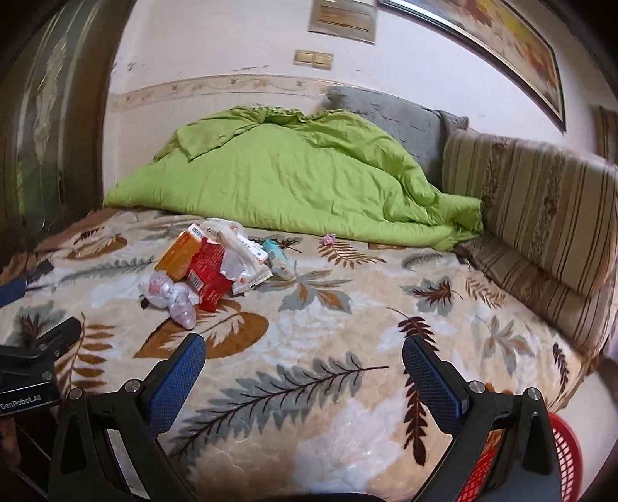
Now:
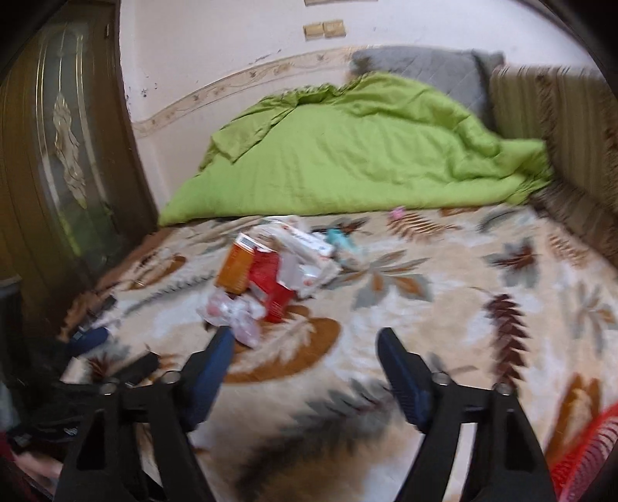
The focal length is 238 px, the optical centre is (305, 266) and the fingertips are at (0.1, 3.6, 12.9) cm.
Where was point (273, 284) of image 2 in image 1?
[214, 275]
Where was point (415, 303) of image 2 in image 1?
[336, 313]
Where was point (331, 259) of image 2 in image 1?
[266, 265]
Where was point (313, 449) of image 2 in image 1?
[243, 423]
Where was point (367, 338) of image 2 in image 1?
[292, 334]
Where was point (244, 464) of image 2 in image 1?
[178, 435]
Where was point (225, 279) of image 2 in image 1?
[168, 264]
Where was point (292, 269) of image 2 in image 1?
[232, 265]
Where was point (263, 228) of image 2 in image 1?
[212, 224]
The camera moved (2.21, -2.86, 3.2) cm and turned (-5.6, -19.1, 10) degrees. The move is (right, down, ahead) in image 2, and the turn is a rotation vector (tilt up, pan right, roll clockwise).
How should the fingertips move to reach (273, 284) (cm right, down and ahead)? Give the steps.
Same point in image 1: (214, 275)
Lens distortion: too large to triangulate
Depth ≈ 28.8 cm
Right of the camera = (x - centre x) × depth / focal length = (273 - 305) × 28.8 / 238 = -3.9 cm
Down from the camera = (y - centre y) × depth / focal length = (284 - 266) × 28.8 / 238 = 2.2 cm
From the fingertips = (right, down, depth) - fingertips = (-3.9, 2.2, 28.8) - (0.1, 3.6, 12.9) = (-4.0, -1.4, 15.9) cm
Would closing now pinch that exact spot? no
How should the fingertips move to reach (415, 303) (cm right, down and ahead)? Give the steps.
Same point in image 1: (336, 313)
Lens distortion: too large to triangulate
Depth ≈ 26.9 cm
Right of the camera ≈ 13.7 cm
Down from the camera ≈ 4.5 cm
From the fingertips = (right, down, depth) - fingertips = (13.7, 4.5, 26.9) - (0.1, 3.6, 12.9) = (13.6, 0.9, 14.0) cm
Would closing now pinch that exact spot? no
